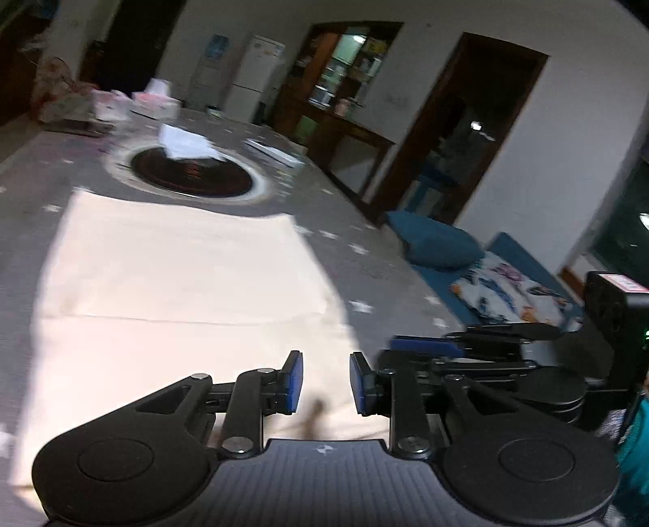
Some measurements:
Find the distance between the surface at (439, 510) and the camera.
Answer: 0.041 meters
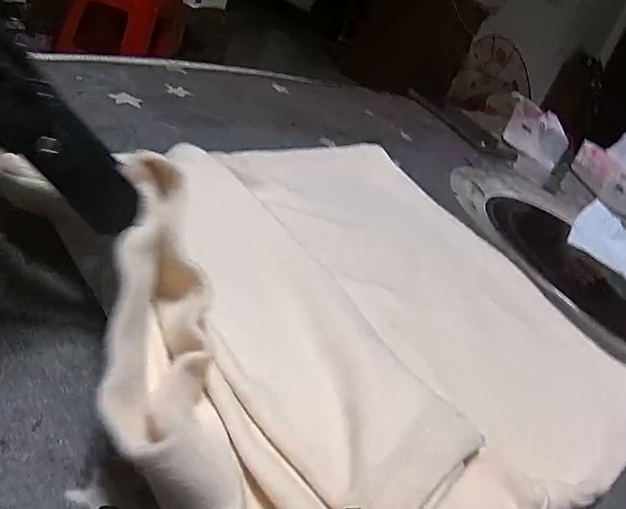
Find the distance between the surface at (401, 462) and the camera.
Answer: 0.196 meters
